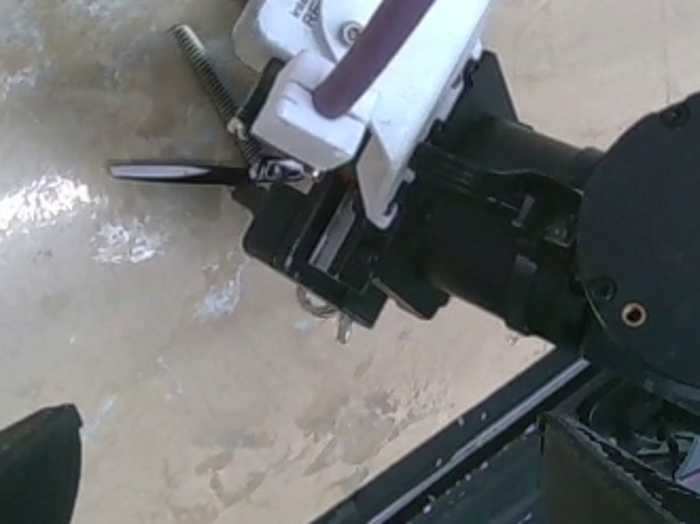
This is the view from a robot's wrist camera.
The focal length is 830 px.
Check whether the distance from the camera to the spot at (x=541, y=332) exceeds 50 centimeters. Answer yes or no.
no
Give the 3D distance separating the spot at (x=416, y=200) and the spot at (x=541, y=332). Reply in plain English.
Estimated: 5.2 centimeters.
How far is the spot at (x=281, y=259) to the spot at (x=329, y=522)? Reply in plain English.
24.5 centimeters or so.
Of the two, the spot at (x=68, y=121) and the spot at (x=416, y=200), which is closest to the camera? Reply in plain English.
Closer: the spot at (x=416, y=200)
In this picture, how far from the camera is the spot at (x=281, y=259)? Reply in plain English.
It's 23.1 centimeters away.
